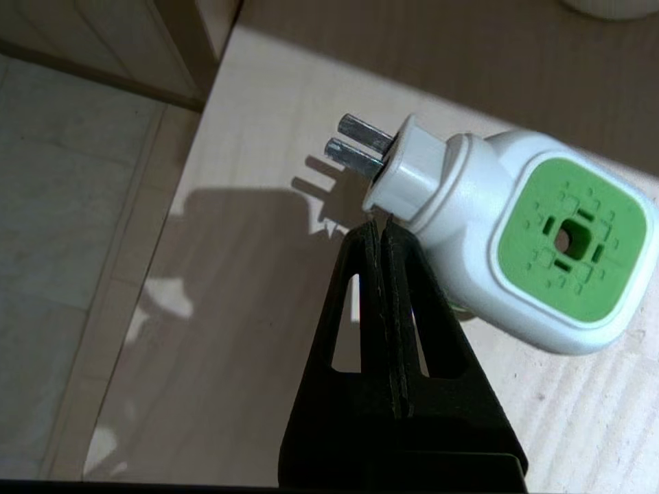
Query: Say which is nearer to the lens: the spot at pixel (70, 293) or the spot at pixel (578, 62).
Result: spot at pixel (578, 62)
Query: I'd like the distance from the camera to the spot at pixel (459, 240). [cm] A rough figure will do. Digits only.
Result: 10
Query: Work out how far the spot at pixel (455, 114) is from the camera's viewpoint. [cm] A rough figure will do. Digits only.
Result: 19
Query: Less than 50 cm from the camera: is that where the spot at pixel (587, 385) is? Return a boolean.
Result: True
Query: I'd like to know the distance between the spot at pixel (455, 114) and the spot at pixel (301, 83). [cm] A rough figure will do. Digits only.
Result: 7
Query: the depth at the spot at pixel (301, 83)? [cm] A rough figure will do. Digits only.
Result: 19
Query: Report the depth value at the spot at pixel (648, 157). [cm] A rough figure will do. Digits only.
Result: 20
